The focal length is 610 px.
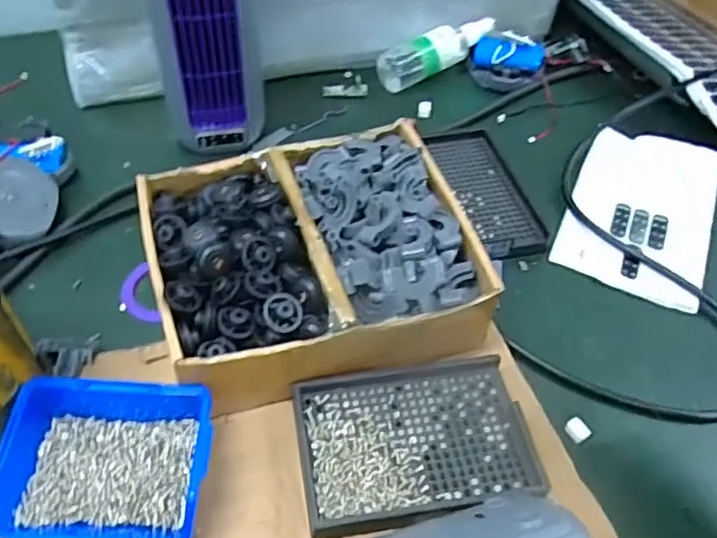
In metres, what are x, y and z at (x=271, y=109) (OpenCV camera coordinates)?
(-0.085, -0.155, 0.593)

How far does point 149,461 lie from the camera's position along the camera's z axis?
0.351 m

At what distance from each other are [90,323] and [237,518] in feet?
0.590

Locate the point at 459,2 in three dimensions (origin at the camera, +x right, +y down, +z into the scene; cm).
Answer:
(10.4, -27.6, 64.3)

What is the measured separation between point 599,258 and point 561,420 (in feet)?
0.503

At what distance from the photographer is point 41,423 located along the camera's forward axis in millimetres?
346

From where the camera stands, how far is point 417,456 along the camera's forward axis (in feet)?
1.197

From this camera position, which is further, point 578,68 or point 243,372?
point 578,68

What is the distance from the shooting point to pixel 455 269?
0.394 meters

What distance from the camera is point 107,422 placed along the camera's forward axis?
364mm

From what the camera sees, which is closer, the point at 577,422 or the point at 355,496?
the point at 355,496

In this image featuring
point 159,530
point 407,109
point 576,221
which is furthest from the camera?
point 407,109

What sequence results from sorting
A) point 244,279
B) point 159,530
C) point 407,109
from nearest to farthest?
point 159,530 → point 244,279 → point 407,109

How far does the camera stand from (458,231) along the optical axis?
40.6cm

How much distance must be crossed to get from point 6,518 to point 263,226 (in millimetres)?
219

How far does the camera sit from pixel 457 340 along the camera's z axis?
0.417m

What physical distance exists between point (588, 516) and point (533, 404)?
0.071 meters

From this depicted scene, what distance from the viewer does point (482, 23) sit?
0.641 m

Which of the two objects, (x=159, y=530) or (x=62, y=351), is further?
(x=62, y=351)

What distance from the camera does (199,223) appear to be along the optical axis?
0.395m

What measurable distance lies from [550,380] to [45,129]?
1.518 feet

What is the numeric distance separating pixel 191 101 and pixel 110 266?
0.496ft

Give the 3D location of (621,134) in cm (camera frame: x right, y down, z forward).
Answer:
(24.4, -12.4, 58.7)
